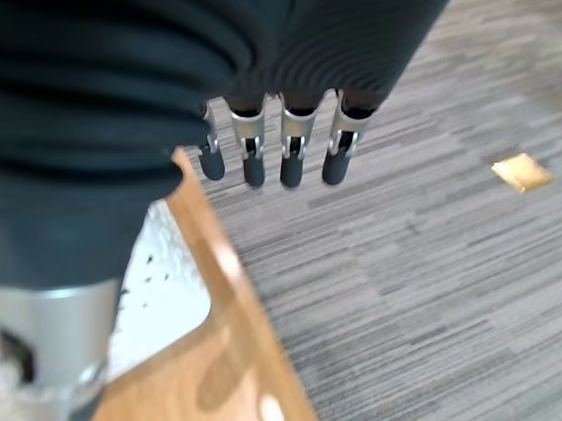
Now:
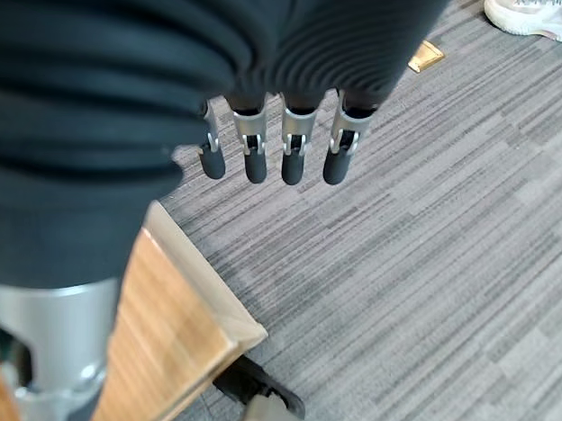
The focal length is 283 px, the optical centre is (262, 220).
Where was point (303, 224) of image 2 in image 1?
[382, 333]
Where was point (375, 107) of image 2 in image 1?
on the gripper
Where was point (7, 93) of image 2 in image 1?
on the gripper
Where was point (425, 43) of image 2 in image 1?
[532, 163]
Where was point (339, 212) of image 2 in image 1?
[425, 329]
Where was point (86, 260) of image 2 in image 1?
on the gripper
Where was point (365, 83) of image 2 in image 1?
on the gripper
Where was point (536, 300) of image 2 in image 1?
out of view
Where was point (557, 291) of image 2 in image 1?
out of view
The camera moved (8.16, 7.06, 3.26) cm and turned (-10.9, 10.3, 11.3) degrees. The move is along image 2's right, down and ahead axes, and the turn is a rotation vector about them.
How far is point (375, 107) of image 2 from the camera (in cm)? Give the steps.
Same point in image 1: it moves with the camera, so can't triangulate
Depth ≈ 10.5 cm
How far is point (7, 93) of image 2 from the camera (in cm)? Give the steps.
Same point in image 1: it moves with the camera, so can't triangulate
Depth ≈ 4.7 cm
